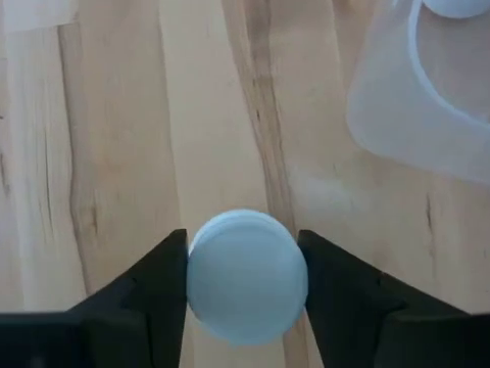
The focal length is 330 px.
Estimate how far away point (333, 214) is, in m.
0.157
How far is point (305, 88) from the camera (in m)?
0.161
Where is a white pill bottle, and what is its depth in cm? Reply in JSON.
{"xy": [246, 275], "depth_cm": 8.2}
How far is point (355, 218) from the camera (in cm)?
15.5
